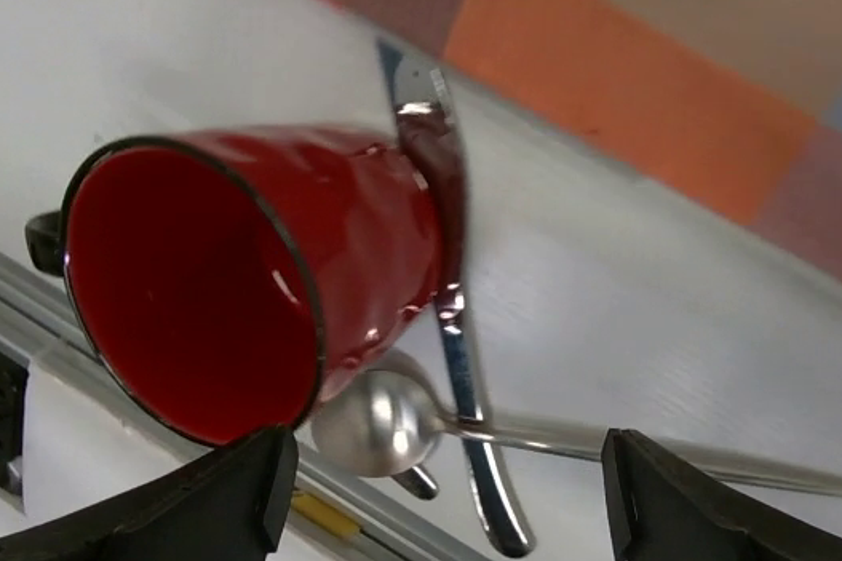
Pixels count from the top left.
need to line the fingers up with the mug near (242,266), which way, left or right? left
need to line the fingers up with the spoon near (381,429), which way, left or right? left
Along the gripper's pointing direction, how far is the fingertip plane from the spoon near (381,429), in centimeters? ~6.2 centimeters
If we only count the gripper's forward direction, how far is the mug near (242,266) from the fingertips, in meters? ~0.093 meters
